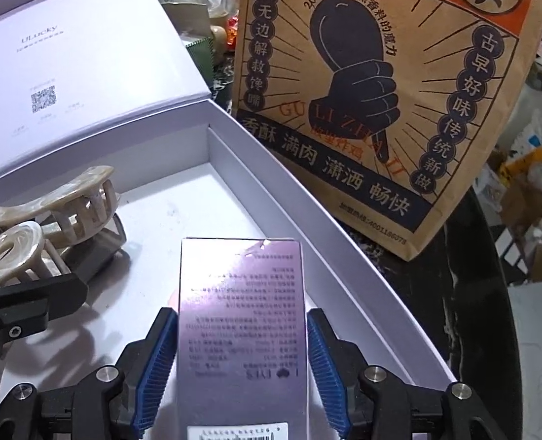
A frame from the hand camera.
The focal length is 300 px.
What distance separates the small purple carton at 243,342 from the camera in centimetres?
10.3 centimetres or so.
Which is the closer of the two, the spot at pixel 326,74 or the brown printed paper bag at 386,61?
The closer one is the brown printed paper bag at 386,61.
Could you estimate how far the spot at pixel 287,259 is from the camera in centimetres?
It's roughly 12.0 centimetres from the lens.
